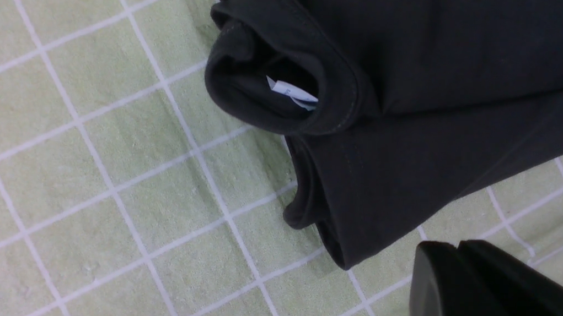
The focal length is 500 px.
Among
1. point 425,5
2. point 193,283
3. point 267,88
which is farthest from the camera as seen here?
point 193,283

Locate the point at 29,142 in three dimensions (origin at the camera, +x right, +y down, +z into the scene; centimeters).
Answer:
(-12.6, -0.8, 24.7)

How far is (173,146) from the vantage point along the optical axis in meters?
0.26

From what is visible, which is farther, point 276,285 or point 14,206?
point 276,285

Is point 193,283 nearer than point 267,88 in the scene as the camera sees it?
No

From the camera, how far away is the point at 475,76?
9.63 inches

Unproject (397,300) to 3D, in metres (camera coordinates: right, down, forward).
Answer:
(0.066, 0.082, 0.289)

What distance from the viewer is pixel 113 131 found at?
0.26m

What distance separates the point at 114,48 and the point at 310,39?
0.11 metres

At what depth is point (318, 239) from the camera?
27.8 centimetres

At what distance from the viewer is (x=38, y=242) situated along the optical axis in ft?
0.82

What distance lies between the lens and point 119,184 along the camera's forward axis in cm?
25.7

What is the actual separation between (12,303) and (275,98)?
170 millimetres

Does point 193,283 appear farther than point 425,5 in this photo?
Yes

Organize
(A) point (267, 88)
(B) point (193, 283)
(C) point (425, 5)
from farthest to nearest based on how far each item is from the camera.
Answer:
(B) point (193, 283)
(C) point (425, 5)
(A) point (267, 88)

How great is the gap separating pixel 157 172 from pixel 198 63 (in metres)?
0.06

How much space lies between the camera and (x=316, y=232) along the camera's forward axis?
0.910ft

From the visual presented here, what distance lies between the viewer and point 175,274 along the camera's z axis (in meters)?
0.26

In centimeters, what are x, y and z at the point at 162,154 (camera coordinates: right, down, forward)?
(-6.3, -0.2, 26.0)

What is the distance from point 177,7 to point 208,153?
0.08 m

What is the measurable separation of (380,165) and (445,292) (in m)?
0.15

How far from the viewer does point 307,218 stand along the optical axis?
0.25 metres

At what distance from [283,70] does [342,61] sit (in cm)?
2.6
